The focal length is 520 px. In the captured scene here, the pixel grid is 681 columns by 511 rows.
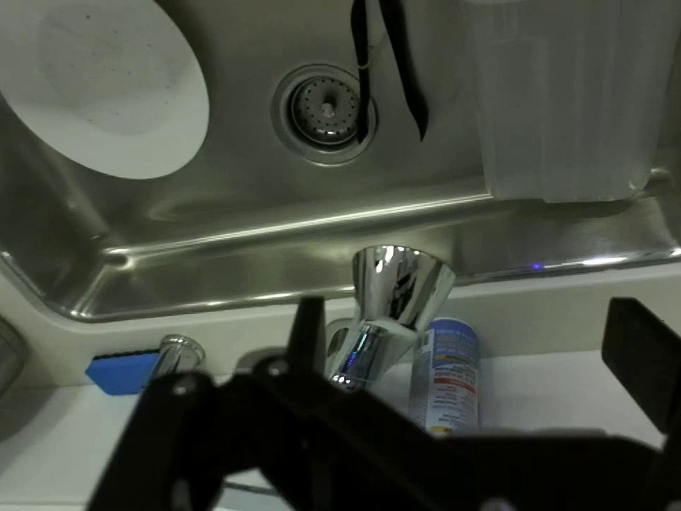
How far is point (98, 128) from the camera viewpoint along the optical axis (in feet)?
1.946

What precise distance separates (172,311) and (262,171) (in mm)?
188

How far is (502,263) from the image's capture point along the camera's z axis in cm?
49.4

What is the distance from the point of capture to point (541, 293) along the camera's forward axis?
0.471m

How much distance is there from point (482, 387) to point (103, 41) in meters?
0.506

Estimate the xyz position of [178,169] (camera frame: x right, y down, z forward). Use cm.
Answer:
(-18.1, -9.7, 59.3)

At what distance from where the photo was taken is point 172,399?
4.10 inches

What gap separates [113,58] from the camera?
20.98 inches

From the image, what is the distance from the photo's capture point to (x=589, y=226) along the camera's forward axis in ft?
1.626

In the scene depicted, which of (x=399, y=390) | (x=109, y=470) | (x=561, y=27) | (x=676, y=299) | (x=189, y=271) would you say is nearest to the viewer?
(x=109, y=470)

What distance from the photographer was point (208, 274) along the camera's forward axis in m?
0.618

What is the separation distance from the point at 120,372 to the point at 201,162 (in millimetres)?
267

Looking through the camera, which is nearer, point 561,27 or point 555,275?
point 561,27

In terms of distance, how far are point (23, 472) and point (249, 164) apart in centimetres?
44.0

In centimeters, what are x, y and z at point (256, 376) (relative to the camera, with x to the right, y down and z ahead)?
(-1.8, 2.6, 11.4)

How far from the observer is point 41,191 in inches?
24.71

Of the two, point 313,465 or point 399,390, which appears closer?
point 313,465

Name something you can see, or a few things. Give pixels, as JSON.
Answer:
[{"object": "chrome nozzle", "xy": [397, 284]}]
